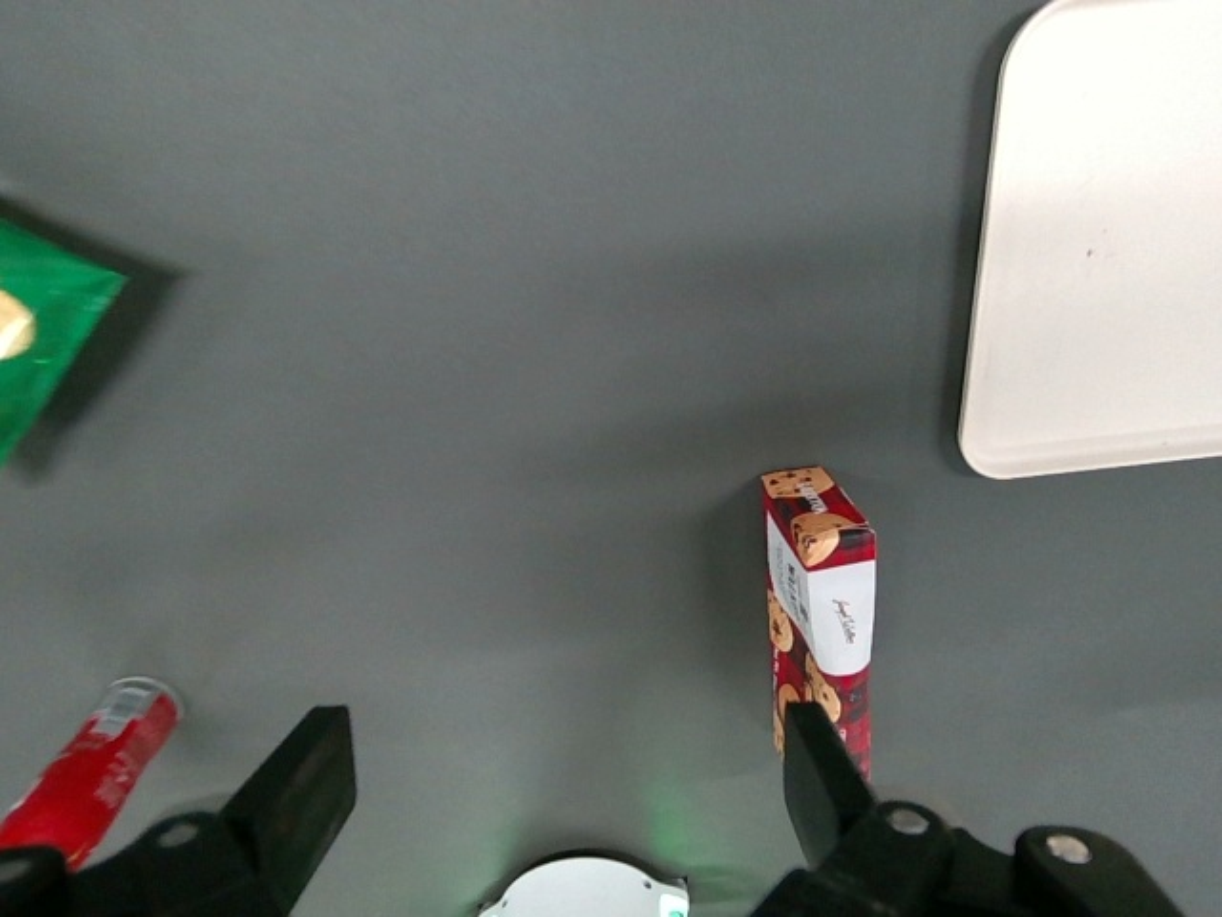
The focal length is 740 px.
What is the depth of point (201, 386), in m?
0.428
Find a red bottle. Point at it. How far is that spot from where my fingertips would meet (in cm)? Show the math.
Where the fingertips would meet: pixel (561, 706), depth: about 16.3 cm
Red bottle: pixel (84, 768), depth: about 43.7 cm
Forward = object depth - fingertip depth = 43.7 - 16.3 = 27.4 cm
Right of the fingertips: about -30.3 cm
Down from the fingertips: about 12.6 cm
Distance = sqrt(forward^2 + right^2 + down^2) = sqrt(27.4^2 + (-30.3)^2 + 12.6^2) = 42.8 cm
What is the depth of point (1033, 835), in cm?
9.9
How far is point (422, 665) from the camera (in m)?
0.532
